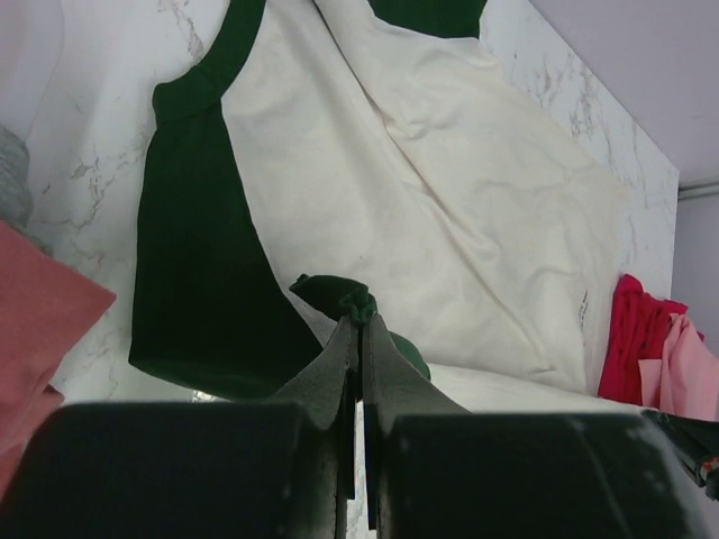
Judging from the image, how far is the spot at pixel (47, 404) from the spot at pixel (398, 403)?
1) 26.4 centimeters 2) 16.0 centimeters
2
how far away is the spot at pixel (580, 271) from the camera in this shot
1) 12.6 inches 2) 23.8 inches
2
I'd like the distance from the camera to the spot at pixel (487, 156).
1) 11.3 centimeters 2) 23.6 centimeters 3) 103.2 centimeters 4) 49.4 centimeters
4
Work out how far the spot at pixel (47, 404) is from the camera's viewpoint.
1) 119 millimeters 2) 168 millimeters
2
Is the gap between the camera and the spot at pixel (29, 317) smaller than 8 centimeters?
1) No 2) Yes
1
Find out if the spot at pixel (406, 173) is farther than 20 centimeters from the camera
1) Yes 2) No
1
